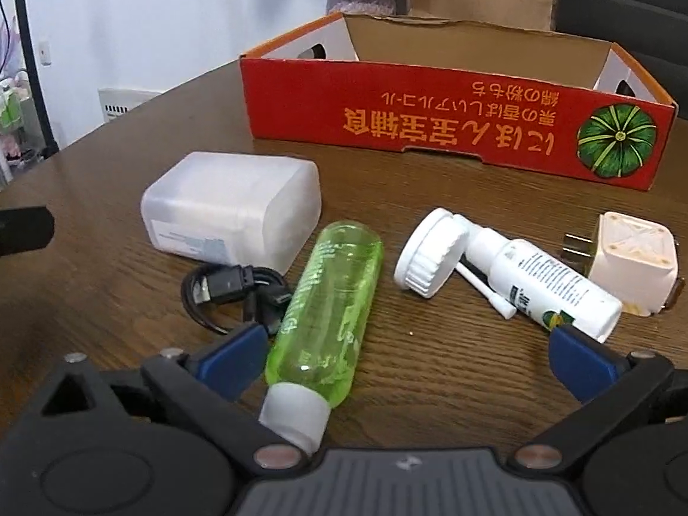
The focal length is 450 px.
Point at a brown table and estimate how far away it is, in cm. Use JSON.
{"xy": [529, 364], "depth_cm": 18.0}
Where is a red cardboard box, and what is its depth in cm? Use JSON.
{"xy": [457, 125], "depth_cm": 31.0}
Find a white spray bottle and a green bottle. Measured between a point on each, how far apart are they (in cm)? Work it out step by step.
White spray bottle: at (553, 280), depth ≈ 18.5 cm
Green bottle: at (329, 301), depth ≈ 16.7 cm
Gap in the image plane ≈ 9.3 cm
Depth gap = 18.5 - 16.7 = 1.8 cm
Total distance = √(gap in the image plane² + depth gap²) = √(9.3² + 1.8²) = 9.5 cm
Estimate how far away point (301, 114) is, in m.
0.332
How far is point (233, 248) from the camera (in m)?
0.200
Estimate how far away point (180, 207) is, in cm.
19.9
